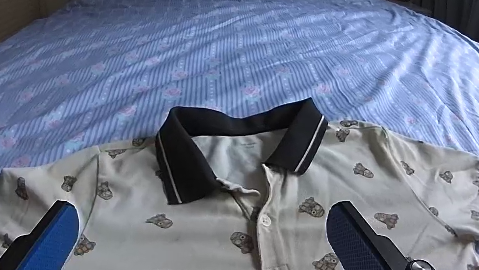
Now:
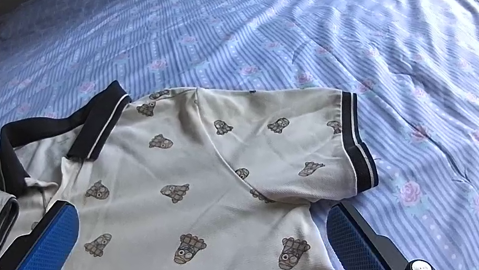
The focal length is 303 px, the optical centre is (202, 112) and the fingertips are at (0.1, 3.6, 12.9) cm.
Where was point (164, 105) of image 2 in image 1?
[354, 135]
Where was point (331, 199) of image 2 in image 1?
out of view
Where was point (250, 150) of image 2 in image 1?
[433, 193]
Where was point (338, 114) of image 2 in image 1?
out of view
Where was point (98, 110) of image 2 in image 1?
[301, 125]
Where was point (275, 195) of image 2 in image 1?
[460, 232]
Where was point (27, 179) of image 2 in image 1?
[219, 180]
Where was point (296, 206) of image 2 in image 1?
[469, 242]
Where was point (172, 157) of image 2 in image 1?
[377, 187]
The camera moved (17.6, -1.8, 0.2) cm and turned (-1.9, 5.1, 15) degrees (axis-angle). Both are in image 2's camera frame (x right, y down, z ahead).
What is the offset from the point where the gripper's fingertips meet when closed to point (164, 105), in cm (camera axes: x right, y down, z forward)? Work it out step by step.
In image 1: (354, 135)
Lens distortion: too large to triangulate
Estimated depth ~ 31.0 cm
Right of the camera = (x - centre x) * depth / focal length = (164 - 202) * 31.0 / 303 = -3.9 cm
Down from the camera = (y - centre y) * depth / focal length = (105 - 112) * 31.0 / 303 = -0.7 cm
Offset = (right, down, depth) - fingertips = (-3.9, -0.7, 31.0) - (0.1, 3.6, 12.9) = (-4.0, -4.3, 18.1) cm
Between the fingers? no
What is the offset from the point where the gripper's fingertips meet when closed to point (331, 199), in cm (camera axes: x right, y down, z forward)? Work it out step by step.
In image 1: out of view, so can't triangulate
Estimated depth ~ 18.6 cm
Right of the camera ~ 8.7 cm
Down from the camera ~ 5.8 cm
Offset = (right, down, depth) - fingertips = (8.7, 5.8, 18.6) - (0.1, 3.6, 12.9) = (8.6, 2.2, 5.7) cm
Between the fingers? no
